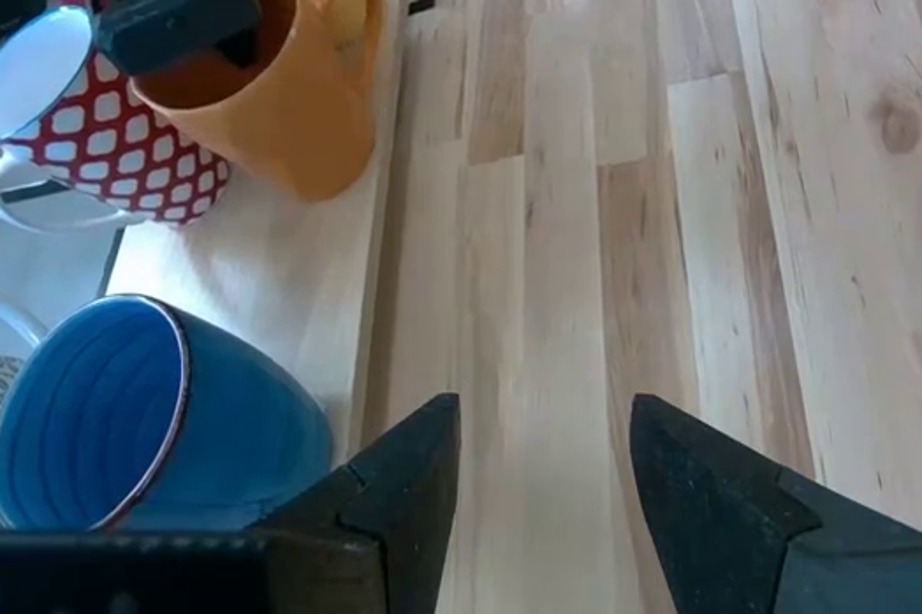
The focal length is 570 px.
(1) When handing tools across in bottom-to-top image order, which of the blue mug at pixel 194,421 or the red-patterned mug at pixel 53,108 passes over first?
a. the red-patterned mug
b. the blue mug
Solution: b. the blue mug
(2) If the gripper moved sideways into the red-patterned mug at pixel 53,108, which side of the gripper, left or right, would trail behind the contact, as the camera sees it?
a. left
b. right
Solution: b. right
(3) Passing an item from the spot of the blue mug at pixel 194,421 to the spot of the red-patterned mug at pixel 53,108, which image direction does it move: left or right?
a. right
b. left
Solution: b. left
